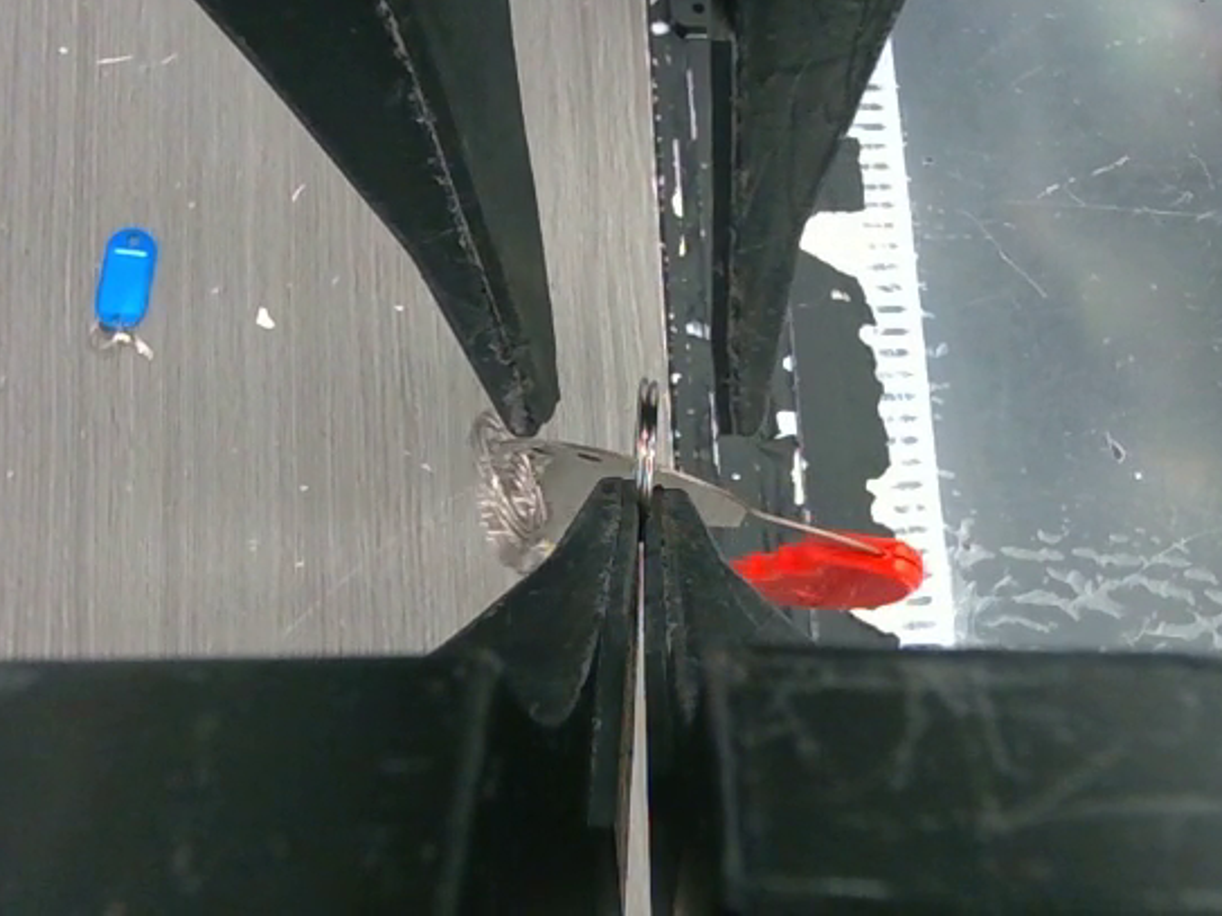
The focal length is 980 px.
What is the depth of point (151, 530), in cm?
43.9
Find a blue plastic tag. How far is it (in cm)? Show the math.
Pixel: (122, 280)
Opposite edges: (115, 334), (136, 229)
Size in the image = sqrt((136 - 115)**2 + (334 - 229)**2) = 107 px
True size ~ 5.2 cm
Depth = focal length * true size / size in the image = 980 * 5.2 / 107 = 47.6 cm
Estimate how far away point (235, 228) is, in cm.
46.7
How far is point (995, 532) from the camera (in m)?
0.47
